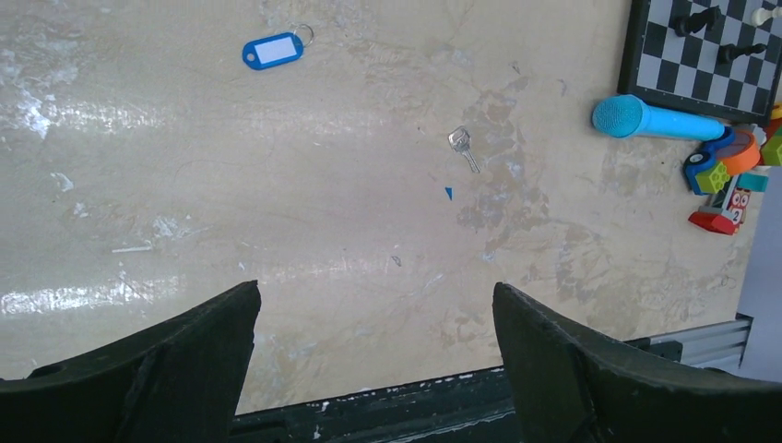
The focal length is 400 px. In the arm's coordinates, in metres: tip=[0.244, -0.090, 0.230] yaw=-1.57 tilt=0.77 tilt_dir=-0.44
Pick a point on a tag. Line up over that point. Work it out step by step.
Tag: at (273, 50)
Going straight down, the gripper lands at: (287, 214)
Error right in the image ≈ -0.009 m
Error up in the image ≈ 0.135 m
Image right, in the arm's axes = (cos(yaw), sin(yaw)) = (cos(-1.57), sin(-1.57)) = (0.001, -1.000)
Image up, in the arm's axes = (-sin(yaw), cos(yaw)) = (1.000, 0.001)
Move = error right · image right + error up · image up = -0.009 · (0.001, -1.000) + 0.135 · (1.000, 0.001) = (0.135, 0.009) m
New position = tip + move = (0.244, -0.090) + (0.135, 0.009) = (0.379, -0.081) m
Length of the move = √(0.135² + 0.009²) = 0.135 m
Lined up before the move (within 0.02 m)? 0.135 ≥ 0.02, so no
